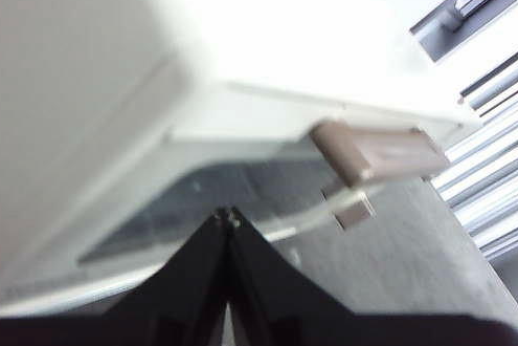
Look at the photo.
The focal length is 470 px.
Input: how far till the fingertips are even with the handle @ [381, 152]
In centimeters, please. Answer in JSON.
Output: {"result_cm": 7.9}
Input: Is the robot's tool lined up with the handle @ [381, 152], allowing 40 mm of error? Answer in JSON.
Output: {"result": false}
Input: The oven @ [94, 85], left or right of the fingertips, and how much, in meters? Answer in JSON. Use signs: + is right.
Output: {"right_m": -0.039}
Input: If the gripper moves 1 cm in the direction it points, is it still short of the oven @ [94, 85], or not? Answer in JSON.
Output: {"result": true}
